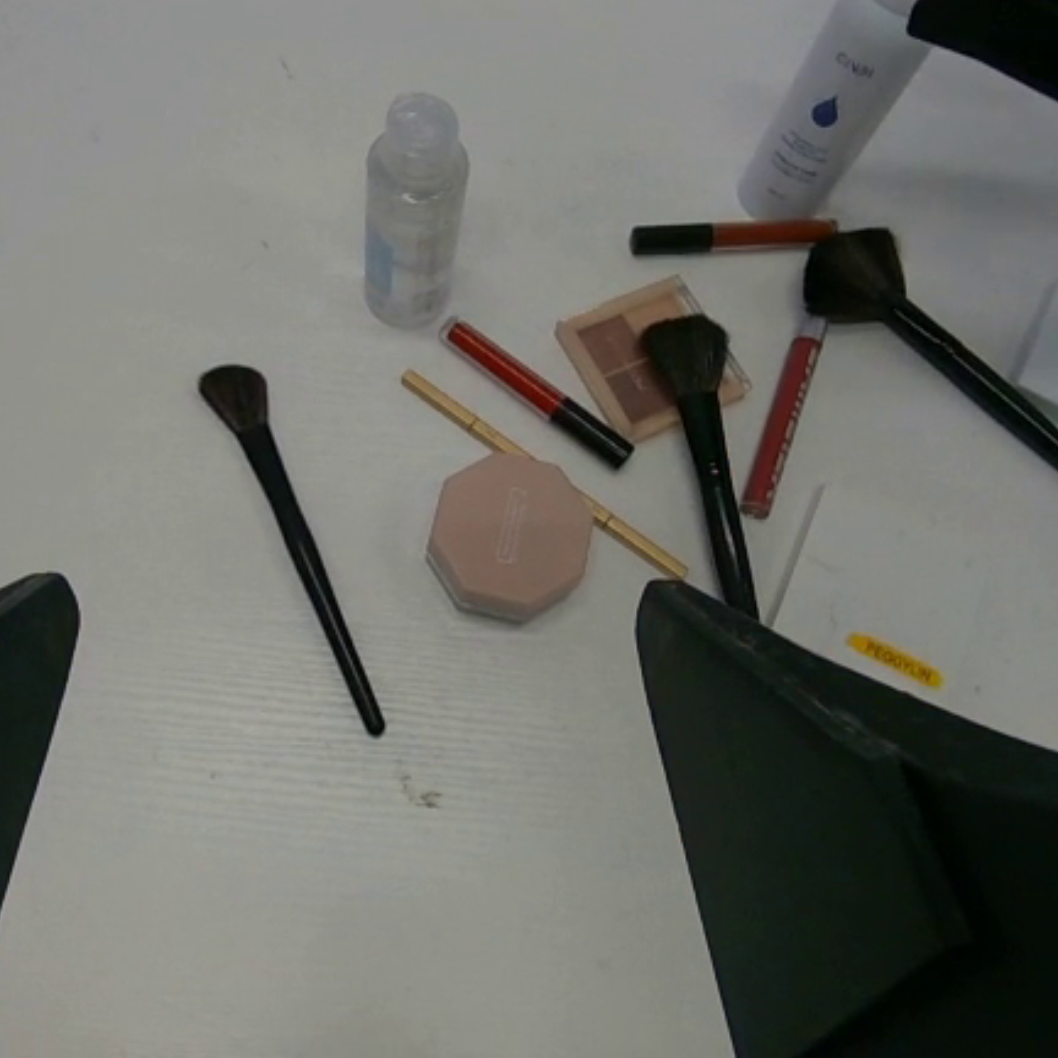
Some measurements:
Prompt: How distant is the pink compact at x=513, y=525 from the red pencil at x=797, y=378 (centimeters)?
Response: 15.9 centimeters.

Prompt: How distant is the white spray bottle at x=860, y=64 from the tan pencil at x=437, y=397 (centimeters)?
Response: 21.9 centimeters.

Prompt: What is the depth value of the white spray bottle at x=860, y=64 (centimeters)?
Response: 38.4 centimeters.

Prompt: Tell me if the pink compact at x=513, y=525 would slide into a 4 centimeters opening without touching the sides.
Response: No.

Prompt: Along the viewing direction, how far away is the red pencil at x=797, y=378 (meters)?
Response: 0.433 meters.

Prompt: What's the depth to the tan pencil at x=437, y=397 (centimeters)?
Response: 43.0 centimeters.

